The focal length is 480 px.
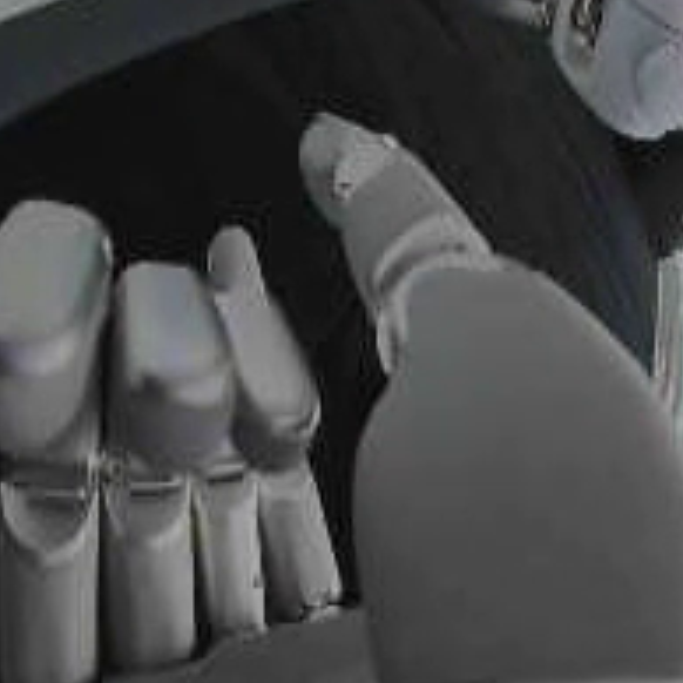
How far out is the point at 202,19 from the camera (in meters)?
0.360

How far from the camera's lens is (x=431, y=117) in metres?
1.186

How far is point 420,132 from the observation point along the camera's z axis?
1142mm

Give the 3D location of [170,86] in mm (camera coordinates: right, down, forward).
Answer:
(-265, -318, 670)

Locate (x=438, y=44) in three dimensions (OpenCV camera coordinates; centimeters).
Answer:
(28.3, -69.6, 126.9)

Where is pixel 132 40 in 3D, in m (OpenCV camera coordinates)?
(-0.155, -0.178, 0.305)

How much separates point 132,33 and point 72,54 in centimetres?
5.2

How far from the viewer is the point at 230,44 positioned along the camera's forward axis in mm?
759

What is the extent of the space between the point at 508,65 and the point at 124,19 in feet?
5.437

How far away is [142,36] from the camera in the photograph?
311 millimetres

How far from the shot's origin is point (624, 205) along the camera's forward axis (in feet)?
7.795

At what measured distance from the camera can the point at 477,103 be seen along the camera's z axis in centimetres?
137.2

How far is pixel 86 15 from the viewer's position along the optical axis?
240 mm

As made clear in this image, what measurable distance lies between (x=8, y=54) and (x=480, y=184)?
4.170 feet

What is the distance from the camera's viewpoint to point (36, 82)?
0.254m
